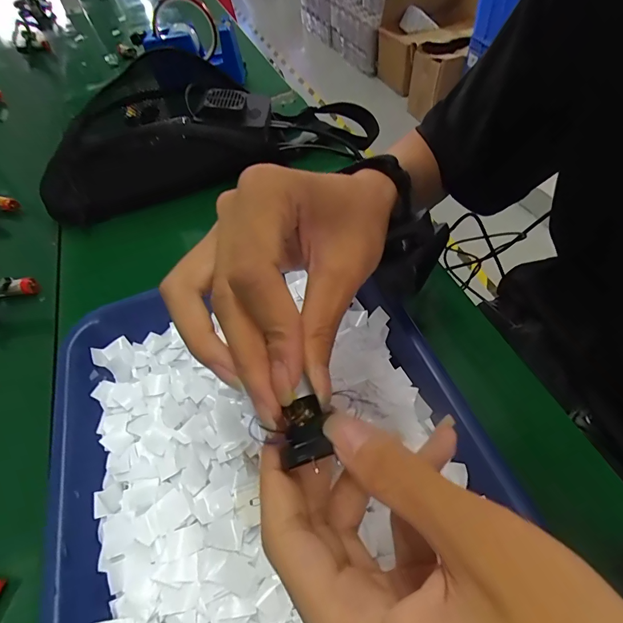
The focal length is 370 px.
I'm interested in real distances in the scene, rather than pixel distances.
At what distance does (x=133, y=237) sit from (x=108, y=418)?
268 millimetres

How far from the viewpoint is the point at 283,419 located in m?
0.141

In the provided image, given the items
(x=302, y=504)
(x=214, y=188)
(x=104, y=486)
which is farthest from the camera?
(x=214, y=188)

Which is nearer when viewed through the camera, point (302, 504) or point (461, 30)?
point (302, 504)

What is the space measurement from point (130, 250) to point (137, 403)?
0.274 metres

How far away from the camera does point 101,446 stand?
0.832 ft

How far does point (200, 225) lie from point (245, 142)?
127mm

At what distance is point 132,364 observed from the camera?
29.5cm

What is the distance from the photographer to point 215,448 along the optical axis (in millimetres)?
236

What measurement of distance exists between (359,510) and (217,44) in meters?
0.659

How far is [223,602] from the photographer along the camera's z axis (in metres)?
0.198

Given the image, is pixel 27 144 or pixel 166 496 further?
pixel 27 144

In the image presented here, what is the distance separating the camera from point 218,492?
0.228 m

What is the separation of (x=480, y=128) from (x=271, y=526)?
0.312 meters

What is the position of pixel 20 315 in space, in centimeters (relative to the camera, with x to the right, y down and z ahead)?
(-29.2, 0.4, 37.4)

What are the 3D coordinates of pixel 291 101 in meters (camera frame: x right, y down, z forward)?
(-0.030, -0.307, 0.545)

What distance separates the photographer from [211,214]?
47.6 cm

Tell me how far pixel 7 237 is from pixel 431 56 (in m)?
1.875

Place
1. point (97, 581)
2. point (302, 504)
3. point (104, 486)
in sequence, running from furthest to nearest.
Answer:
point (104, 486) → point (97, 581) → point (302, 504)

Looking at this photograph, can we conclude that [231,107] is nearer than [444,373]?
No

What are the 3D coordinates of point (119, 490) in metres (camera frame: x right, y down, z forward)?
(-0.124, 0.116, 0.240)

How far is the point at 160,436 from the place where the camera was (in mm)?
251

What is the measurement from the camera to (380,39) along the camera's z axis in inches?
85.21
